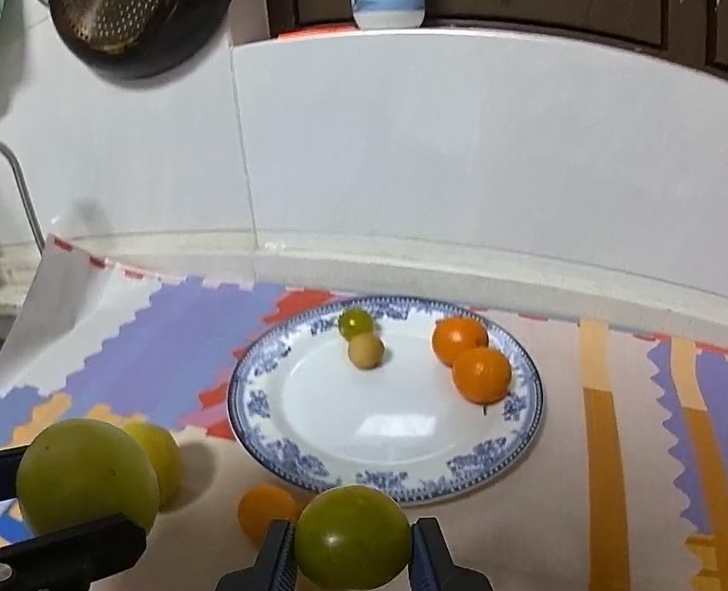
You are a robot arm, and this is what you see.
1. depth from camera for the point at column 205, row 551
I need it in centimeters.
Roughly 21.8 centimeters from the viewpoint.
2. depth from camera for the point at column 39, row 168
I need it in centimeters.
Roughly 49.9 centimeters from the viewpoint.
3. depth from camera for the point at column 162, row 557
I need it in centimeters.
Roughly 21.3 centimeters from the viewpoint.
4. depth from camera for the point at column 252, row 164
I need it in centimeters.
Roughly 42.7 centimeters from the viewpoint.
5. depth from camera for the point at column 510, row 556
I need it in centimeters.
Roughly 21.0 centimeters from the viewpoint.
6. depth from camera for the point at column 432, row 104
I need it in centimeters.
Roughly 35.6 centimeters from the viewpoint.
